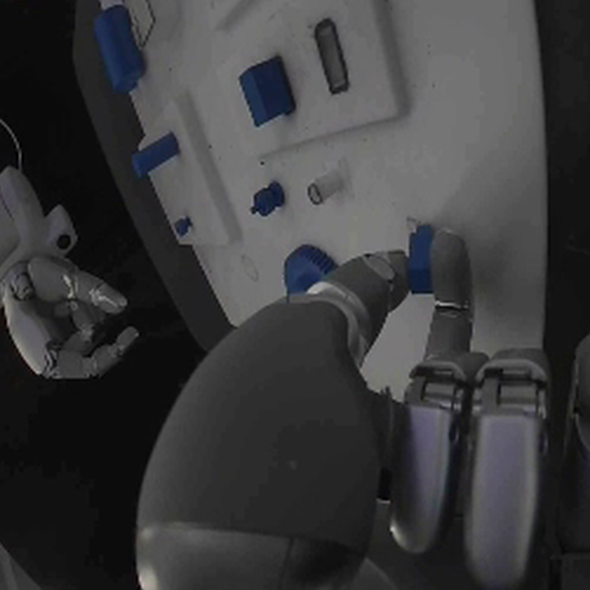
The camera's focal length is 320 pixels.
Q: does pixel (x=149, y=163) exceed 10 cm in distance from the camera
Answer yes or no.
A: yes
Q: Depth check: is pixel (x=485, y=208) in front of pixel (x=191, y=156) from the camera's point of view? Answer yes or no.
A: yes
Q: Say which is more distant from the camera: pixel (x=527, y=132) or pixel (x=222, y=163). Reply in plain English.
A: Of pixel (x=527, y=132) and pixel (x=222, y=163), the camera is farther from pixel (x=222, y=163).
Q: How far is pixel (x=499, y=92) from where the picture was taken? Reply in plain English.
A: Looking through the camera, pixel (x=499, y=92) is about 7.5 cm away.
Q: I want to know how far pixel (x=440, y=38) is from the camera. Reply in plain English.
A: From the lens, pixel (x=440, y=38) is about 8.2 cm away.
